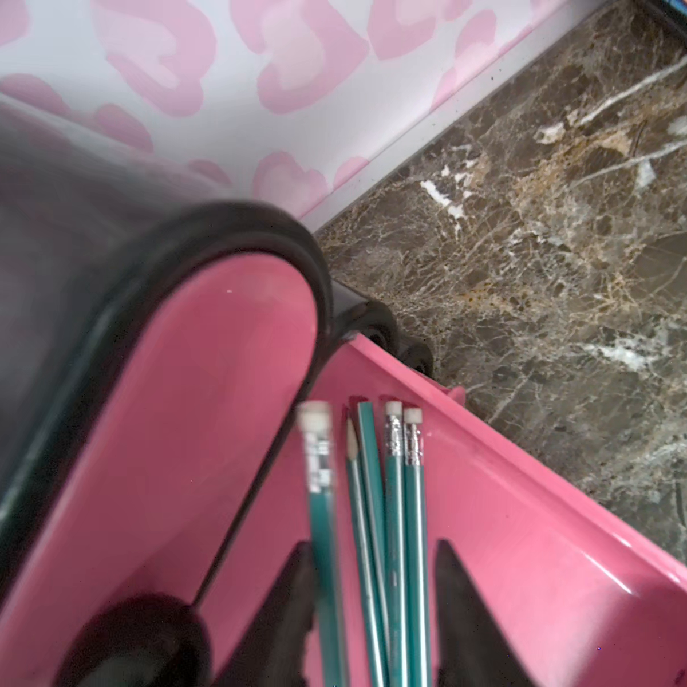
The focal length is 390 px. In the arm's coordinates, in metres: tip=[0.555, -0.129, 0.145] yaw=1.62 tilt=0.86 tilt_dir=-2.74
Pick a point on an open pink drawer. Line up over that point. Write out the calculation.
Open pink drawer: pixel (547, 534)
Spot straight below the gripper: (417, 538)
Gap right in the picture ≈ 0.042 m
Gap up in the picture ≈ 0.002 m
Picture right, in the arm's axes = (cos(yaw), sin(yaw)) = (cos(1.62), sin(1.62)) = (-0.049, 0.999)
Picture up, in the arm's axes = (-sin(yaw), cos(yaw)) = (-0.999, -0.049)
Move = gap right × picture right + gap up × picture up = 0.042 × (-0.049, 0.999) + 0.002 × (-0.999, -0.049) = (-0.004, 0.042) m
Goal = tip + move = (0.555, -0.129) + (-0.004, 0.042) = (0.551, -0.087) m
Length of the move = √((-0.004)² + 0.042²) = 0.042 m
Lined up already (within 0.02 m)? 0.042 ≥ 0.02, so no
